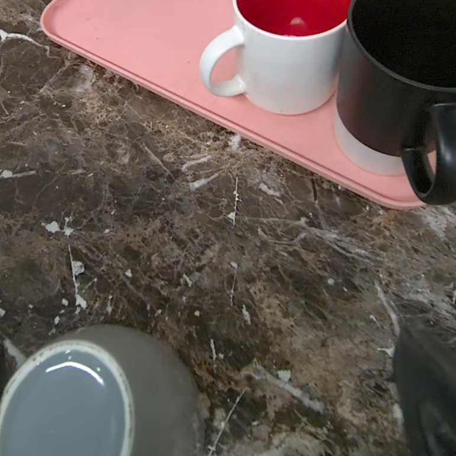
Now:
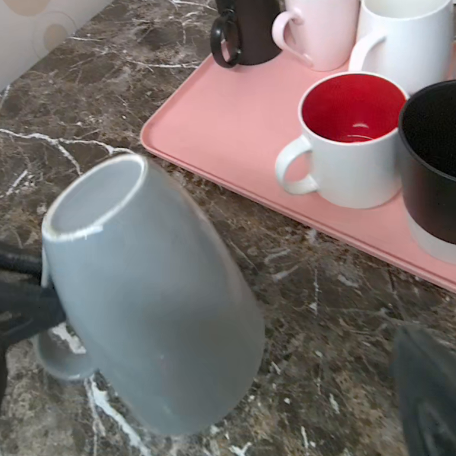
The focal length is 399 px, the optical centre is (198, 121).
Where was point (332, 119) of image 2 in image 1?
[271, 10]
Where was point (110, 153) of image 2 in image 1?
[2, 39]
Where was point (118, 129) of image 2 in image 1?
[14, 11]
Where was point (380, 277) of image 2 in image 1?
[303, 186]
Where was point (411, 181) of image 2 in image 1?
[351, 83]
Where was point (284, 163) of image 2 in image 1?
[211, 60]
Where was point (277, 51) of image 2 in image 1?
out of view
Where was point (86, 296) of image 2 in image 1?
moved
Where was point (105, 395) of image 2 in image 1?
out of view
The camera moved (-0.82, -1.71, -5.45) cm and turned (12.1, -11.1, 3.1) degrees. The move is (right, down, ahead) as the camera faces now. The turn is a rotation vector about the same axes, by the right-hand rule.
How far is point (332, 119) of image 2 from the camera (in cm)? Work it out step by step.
Same point in image 1: (271, 10)
Lens distortion: small, but non-square pixels can throw off triangulation
Estimated depth ≈ 36.4 cm
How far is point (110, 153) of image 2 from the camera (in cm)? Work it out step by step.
Same point in image 1: (2, 39)
Lens distortion: small, but non-square pixels can throw off triangulation
Estimated depth ≈ 49.6 cm
